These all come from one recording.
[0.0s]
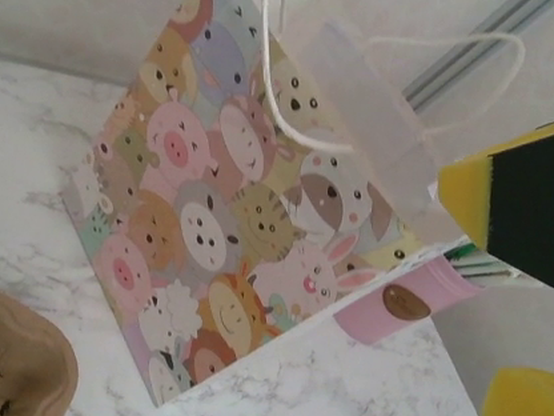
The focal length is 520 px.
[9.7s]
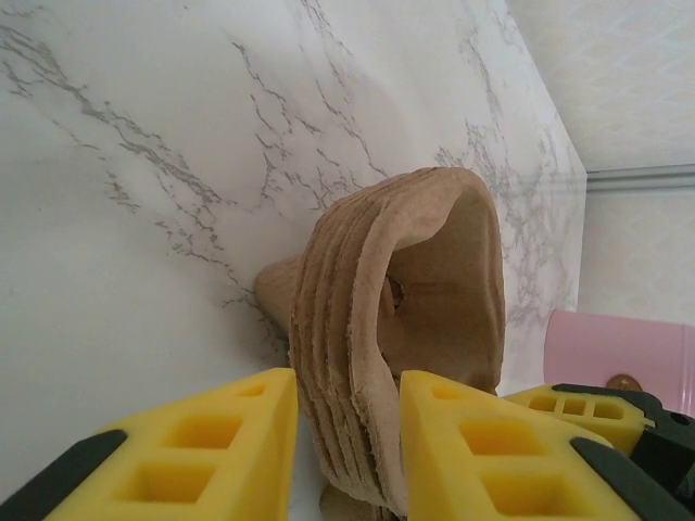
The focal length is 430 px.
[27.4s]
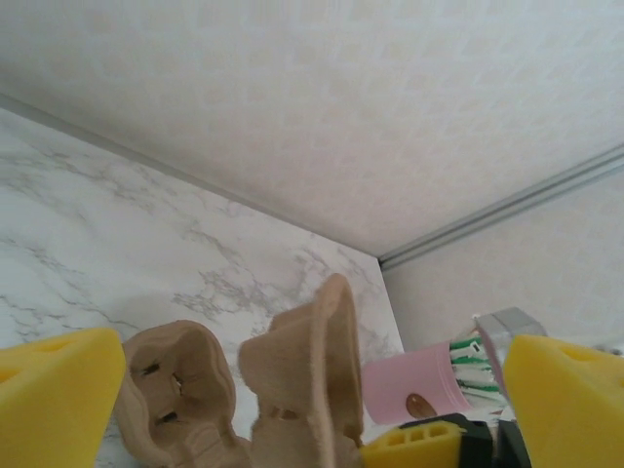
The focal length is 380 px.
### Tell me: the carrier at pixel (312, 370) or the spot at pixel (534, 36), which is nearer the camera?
carrier at pixel (312, 370)

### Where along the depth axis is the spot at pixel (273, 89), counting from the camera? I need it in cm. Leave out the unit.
43.1

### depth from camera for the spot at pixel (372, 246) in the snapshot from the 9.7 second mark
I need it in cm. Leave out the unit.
10.8

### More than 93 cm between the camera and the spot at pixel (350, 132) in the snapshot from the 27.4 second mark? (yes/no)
no

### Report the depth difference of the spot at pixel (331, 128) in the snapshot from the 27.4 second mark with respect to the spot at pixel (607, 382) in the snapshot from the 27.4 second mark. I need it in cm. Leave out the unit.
43.7

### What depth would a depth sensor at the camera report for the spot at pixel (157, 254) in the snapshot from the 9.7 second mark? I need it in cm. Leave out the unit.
12.5

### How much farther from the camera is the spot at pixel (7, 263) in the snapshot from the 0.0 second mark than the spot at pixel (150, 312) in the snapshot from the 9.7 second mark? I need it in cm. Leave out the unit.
27.3

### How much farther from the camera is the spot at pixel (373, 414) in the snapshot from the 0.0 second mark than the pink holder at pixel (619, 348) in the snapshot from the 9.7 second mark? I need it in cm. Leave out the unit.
10.2

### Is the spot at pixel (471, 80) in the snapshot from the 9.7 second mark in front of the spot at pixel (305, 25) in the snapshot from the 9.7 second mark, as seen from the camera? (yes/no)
no

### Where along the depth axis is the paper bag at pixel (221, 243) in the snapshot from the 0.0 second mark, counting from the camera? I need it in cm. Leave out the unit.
34.6

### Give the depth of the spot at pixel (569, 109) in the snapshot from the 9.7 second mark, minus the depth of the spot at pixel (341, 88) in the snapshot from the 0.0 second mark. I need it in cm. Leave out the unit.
16.1

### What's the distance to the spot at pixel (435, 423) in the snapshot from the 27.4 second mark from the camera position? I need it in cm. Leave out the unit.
21.6

